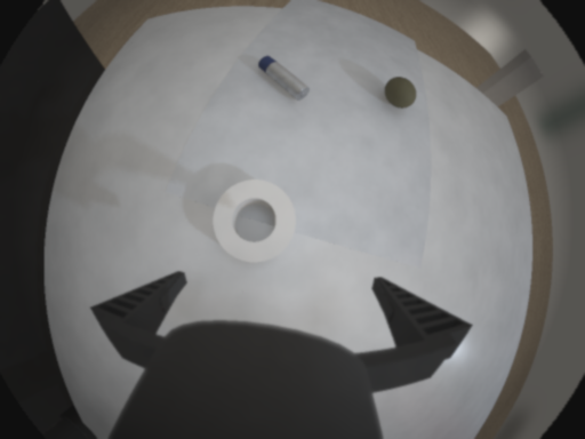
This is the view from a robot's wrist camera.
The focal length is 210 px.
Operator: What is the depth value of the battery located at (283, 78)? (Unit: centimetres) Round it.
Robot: 17 cm
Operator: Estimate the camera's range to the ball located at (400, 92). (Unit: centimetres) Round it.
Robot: 17 cm
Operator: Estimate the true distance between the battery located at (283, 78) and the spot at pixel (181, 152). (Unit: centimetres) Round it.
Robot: 12 cm
